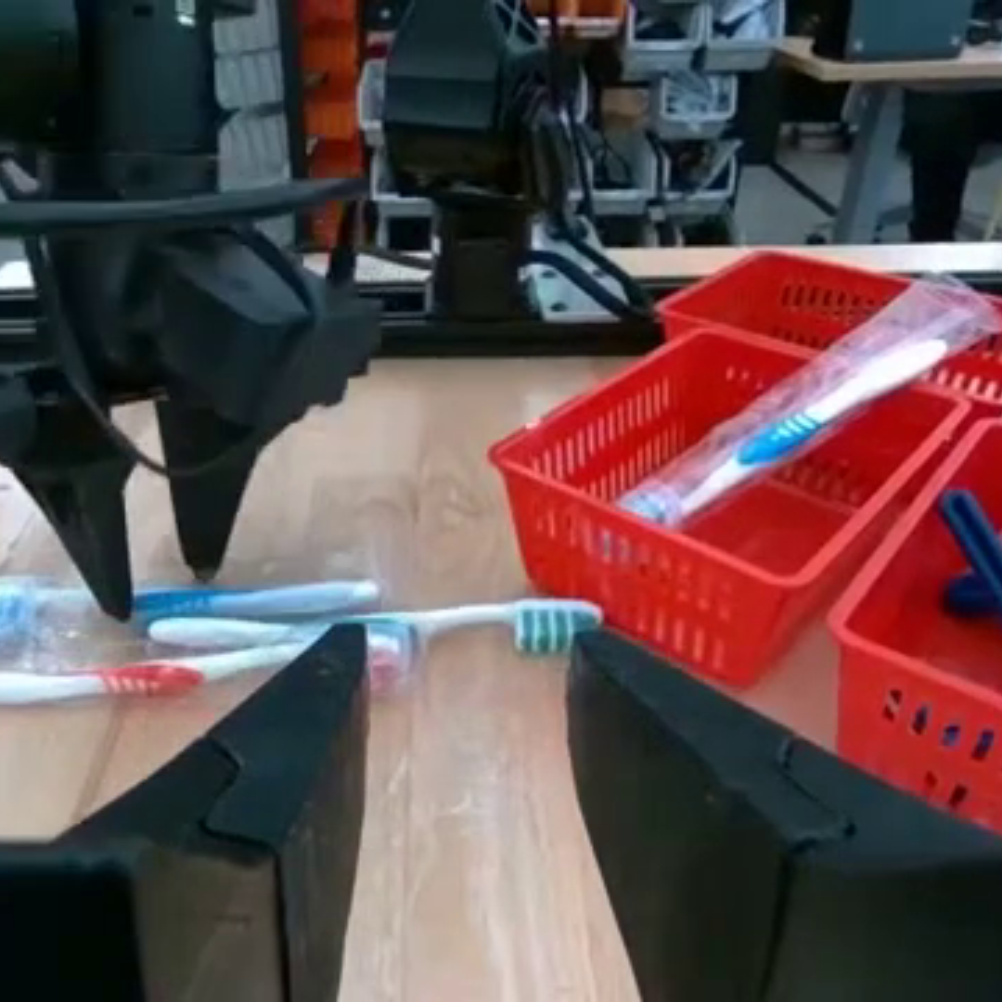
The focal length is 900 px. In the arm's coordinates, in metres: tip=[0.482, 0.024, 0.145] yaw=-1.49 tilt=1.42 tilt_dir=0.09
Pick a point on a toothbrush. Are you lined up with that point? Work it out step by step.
Toothbrush: pixel (900, 366)
Spot straight below the gripper: below the image
Offset right in the image ≈ 0.187 m
Offset up in the image ≈ 0.236 m
Image right, in the arm's axes = (cos(yaw), sin(yaw)) = (cos(-1.49), sin(-1.49)) = (0.081, -0.997)
Image up, in the arm's axes = (-sin(yaw), cos(yaw)) = (0.997, 0.081)
Move = offset right * image right + offset up * image up = 0.187 * (0.081, -0.997) + 0.236 * (0.997, 0.081) = (0.250, -0.167) m
Target = tip + move = (0.482, 0.024) + (0.250, -0.167) = (0.732, -0.143) m
Length of the move = sqrt(0.250^2 + (-0.167)^2) = 0.301 m
Lined up (within 0.02 m)? 0.301 >= 0.02, so no
